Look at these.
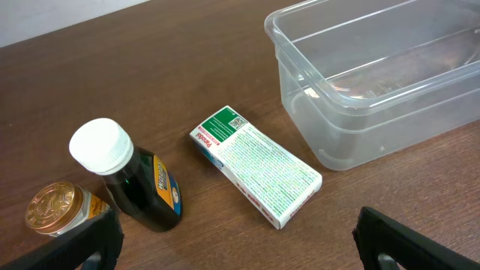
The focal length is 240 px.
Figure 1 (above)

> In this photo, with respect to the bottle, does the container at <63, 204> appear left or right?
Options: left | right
left
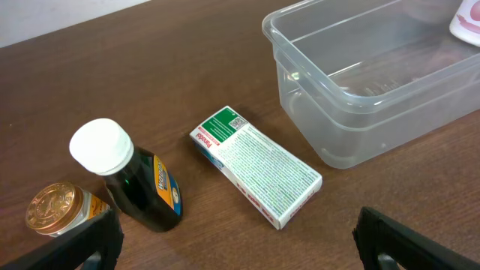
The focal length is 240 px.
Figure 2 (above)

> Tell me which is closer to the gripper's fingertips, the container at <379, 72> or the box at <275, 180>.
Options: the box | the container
the box
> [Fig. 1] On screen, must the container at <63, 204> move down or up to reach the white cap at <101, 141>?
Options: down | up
up
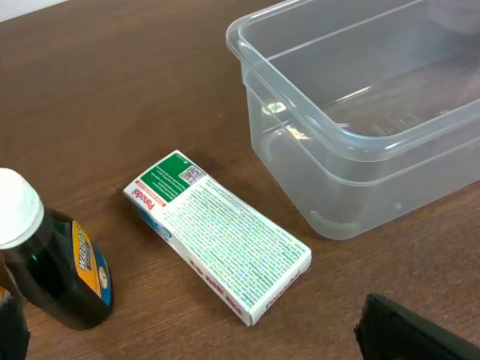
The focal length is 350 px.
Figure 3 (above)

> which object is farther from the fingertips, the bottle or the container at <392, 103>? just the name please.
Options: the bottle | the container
the container
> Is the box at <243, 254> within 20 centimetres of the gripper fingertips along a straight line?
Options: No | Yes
Yes
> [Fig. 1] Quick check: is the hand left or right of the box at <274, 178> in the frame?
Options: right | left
left
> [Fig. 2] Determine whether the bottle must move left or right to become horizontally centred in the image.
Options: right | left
right
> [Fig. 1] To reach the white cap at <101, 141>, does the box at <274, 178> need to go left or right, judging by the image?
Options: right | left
left
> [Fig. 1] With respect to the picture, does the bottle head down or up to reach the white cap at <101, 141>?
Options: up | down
up
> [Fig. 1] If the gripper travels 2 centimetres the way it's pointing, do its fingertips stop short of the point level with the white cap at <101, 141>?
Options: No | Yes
Yes
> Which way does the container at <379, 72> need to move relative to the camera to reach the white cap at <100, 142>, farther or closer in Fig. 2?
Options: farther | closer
closer
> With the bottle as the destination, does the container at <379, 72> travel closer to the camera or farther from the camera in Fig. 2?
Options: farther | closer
closer
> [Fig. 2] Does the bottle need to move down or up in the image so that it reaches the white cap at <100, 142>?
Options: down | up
up
